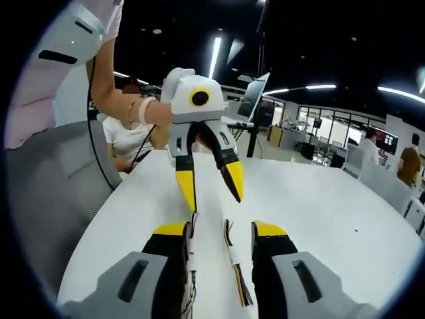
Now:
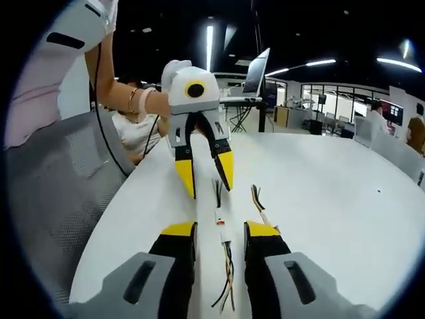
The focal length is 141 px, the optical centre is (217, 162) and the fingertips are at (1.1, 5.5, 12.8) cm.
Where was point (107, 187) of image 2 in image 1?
[93, 198]
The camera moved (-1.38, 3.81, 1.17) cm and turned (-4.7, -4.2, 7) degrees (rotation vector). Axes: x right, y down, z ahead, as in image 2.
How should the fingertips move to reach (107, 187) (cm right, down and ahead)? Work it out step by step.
In image 1: (93, 198)
Lens distortion: too large to triangulate
Estimated depth ≈ 20.8 cm
Right of the camera ≈ -21.3 cm
Down from the camera ≈ 4.8 cm
Offset = (right, down, depth) - fingertips = (-21.3, 4.8, 20.8) - (1.1, 5.5, 12.8) = (-22.4, -0.7, 8.0) cm
Is that point where the fingertips would close? no
